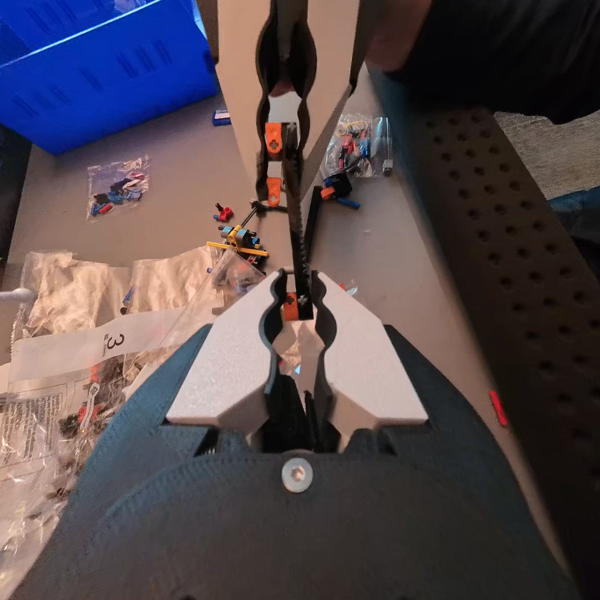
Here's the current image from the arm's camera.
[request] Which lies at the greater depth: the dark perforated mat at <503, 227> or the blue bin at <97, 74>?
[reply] Comparing the blue bin at <97, 74> and the dark perforated mat at <503, 227>, the more distant object is the blue bin.
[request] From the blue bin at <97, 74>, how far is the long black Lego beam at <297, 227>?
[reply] Going straight from the blue bin at <97, 74> to the long black Lego beam at <297, 227> covers 36.7 centimetres.
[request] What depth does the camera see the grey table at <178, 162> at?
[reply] The camera depth at the grey table at <178, 162> is 32.9 centimetres.
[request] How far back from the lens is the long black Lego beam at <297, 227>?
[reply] The long black Lego beam at <297, 227> has a depth from the camera of 13.7 centimetres.
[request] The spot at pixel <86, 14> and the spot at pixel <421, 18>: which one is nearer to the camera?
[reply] Of the spot at pixel <86, 14> and the spot at pixel <421, 18>, nearest the camera position is the spot at pixel <421, 18>.
